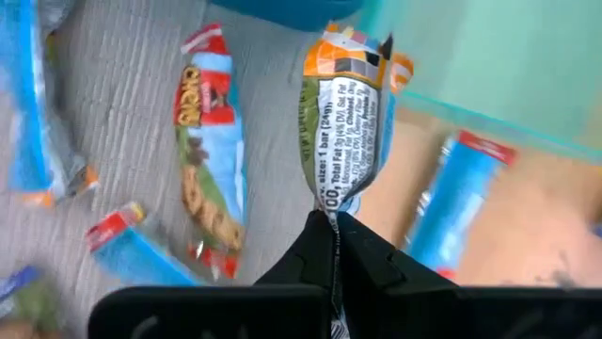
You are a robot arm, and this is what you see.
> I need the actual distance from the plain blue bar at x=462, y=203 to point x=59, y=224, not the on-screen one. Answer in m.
0.239 metres.
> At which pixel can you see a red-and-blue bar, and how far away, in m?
x=209, y=184, 0.163 metres
